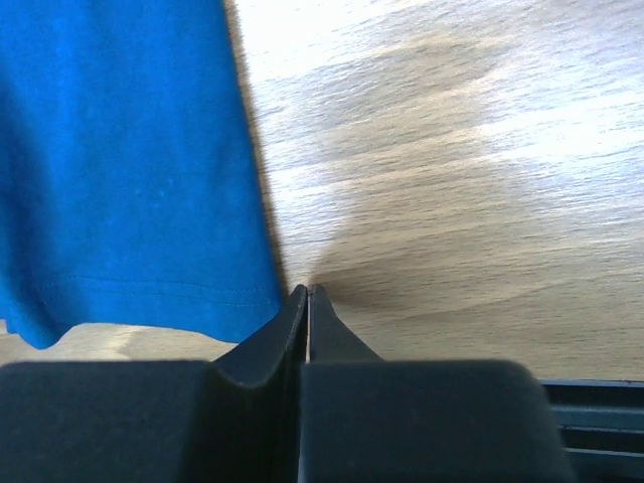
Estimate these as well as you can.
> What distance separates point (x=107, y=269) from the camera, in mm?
Approx. 162 mm
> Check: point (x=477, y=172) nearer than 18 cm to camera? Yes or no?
Yes
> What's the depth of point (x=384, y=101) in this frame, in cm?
Approx. 11.6 cm
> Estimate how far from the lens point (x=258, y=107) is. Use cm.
Approx. 12.8 cm
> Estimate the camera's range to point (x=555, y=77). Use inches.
Approx. 4.0 in
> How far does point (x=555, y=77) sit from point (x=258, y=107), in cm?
Approx. 8.6 cm
